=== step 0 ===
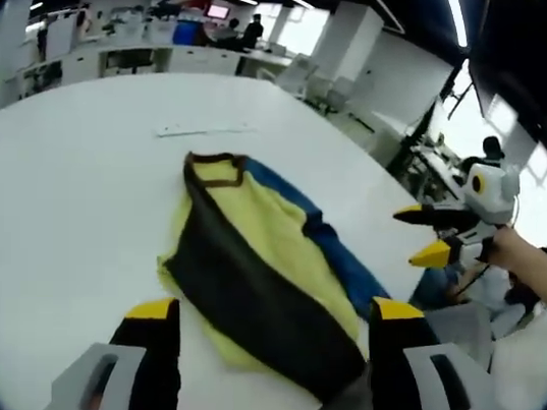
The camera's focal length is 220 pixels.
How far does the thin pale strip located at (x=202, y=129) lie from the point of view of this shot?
0.502 m.

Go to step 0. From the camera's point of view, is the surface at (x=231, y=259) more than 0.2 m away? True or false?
True.

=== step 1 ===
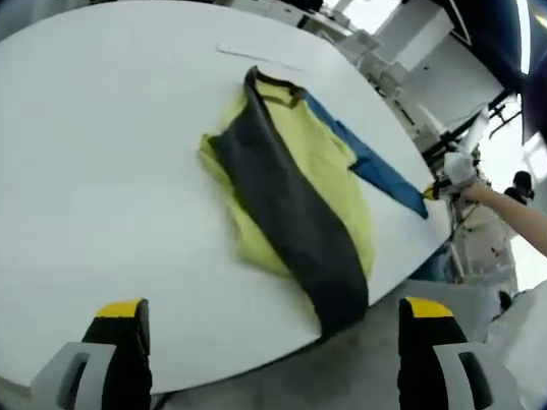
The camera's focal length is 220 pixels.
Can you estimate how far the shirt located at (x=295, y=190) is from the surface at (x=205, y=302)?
0.163 m.

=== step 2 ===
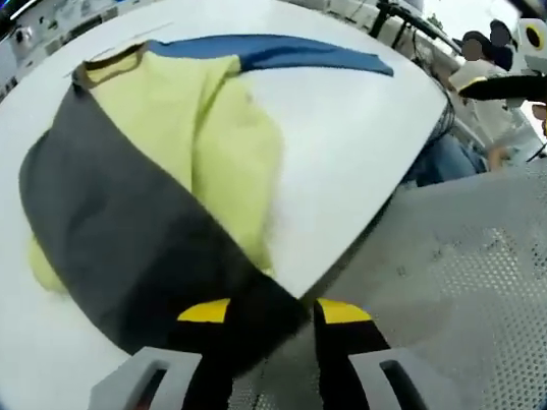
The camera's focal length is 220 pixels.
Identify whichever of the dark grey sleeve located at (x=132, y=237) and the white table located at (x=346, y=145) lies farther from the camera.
The white table.

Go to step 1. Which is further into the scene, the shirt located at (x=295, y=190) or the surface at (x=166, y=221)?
The shirt located at (x=295, y=190).

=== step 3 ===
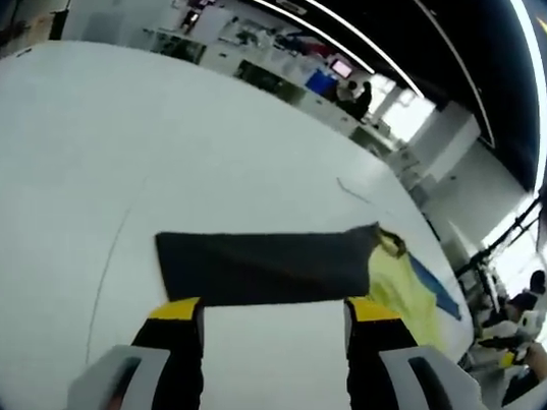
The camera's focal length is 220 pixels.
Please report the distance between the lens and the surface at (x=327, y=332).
0.240 m.

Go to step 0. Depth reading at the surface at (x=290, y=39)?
4.522 m.

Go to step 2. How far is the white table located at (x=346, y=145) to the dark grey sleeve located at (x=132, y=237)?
0.192 m.

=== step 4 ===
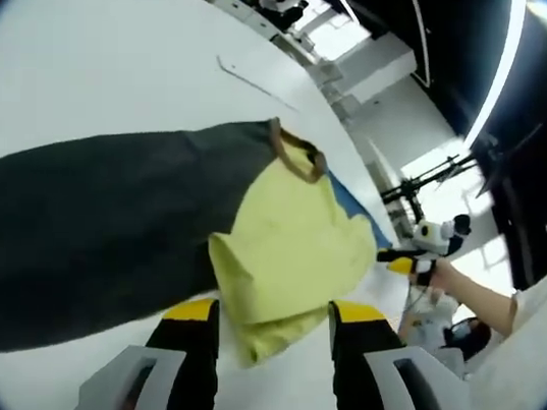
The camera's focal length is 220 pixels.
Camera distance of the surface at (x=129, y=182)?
0.119 m.

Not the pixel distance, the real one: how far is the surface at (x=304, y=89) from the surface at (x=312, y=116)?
0.222 m.

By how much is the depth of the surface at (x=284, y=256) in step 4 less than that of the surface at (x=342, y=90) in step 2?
0.091 m.

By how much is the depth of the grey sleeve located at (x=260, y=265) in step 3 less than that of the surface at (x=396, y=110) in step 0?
3.492 m.

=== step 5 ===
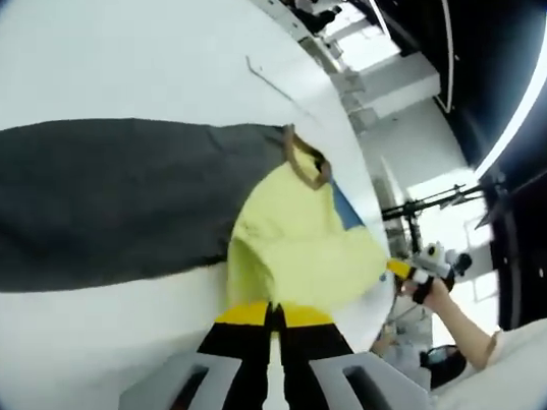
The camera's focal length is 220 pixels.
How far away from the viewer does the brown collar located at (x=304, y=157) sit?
0.359 m.

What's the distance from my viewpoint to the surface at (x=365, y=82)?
3.625 m.

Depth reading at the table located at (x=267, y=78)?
0.373 m.

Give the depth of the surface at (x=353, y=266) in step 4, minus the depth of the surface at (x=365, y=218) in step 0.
-0.225 m.

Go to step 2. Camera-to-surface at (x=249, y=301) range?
0.113 m.

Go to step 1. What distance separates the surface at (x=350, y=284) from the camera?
0.232 m.

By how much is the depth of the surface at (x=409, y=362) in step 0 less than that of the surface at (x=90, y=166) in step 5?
0.053 m.

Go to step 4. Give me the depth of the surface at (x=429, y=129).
3.538 m.

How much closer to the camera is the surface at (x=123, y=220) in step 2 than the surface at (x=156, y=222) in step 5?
0.023 m.

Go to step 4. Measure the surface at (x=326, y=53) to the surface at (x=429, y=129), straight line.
2.989 m.

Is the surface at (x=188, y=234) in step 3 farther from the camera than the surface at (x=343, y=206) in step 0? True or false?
False.

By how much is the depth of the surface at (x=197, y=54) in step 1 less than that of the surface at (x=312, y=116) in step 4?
0.201 m.

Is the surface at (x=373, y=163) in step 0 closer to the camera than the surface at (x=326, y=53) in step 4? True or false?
True.

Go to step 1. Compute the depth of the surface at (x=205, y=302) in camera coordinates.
0.179 m.

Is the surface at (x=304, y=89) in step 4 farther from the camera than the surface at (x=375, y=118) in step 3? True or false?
False.

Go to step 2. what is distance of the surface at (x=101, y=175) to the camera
0.130 m.

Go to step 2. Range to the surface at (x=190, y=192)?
0.127 m.

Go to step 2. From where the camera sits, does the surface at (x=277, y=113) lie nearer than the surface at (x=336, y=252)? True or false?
False.

